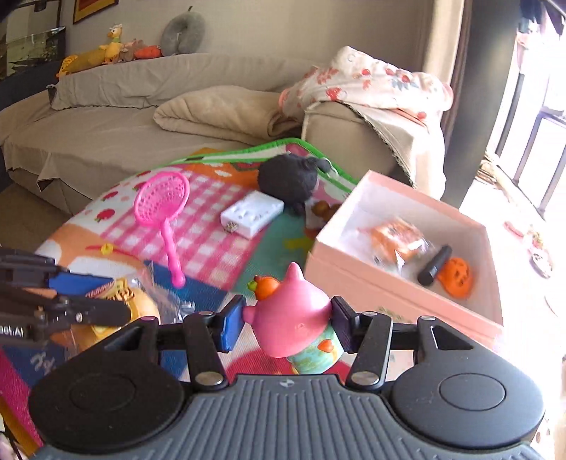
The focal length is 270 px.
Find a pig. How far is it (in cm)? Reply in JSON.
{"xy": [290, 311], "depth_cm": 12.1}
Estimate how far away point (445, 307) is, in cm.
18.6
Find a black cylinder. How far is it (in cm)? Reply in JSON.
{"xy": [435, 265], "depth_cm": 28.5}
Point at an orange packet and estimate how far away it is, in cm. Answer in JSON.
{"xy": [400, 244], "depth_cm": 28.5}
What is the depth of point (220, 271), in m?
0.272
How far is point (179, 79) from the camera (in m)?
1.045
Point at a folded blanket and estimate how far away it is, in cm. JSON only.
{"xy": [219, 113], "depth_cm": 67.8}
